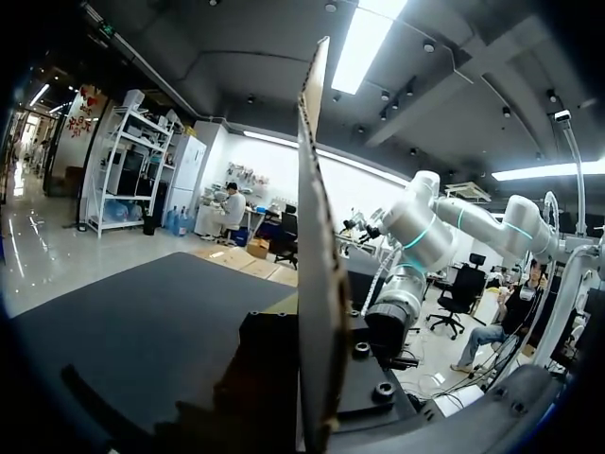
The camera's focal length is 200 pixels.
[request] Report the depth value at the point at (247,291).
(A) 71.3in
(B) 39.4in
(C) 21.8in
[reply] C
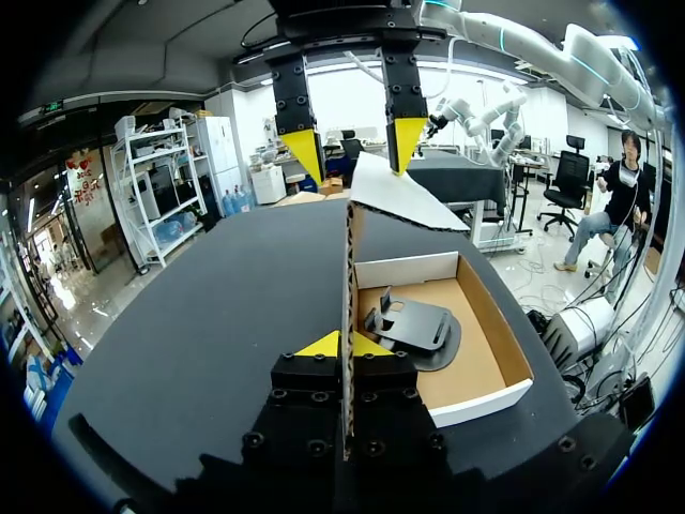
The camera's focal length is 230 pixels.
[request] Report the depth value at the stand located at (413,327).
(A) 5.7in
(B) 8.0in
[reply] B
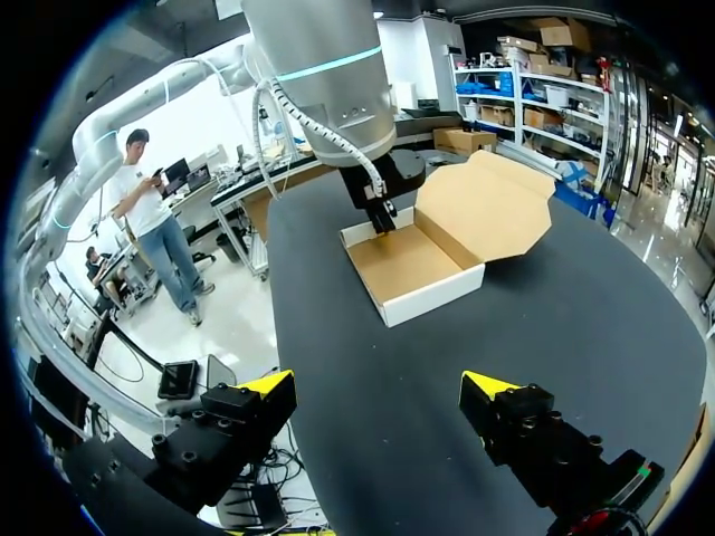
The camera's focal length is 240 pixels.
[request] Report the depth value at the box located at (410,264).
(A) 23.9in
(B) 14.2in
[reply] B
